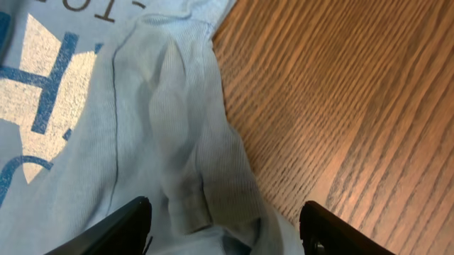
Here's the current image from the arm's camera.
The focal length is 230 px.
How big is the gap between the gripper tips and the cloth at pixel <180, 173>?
From the fingertips, the distance to the cloth at pixel <180, 173> comes to 24 millimetres.
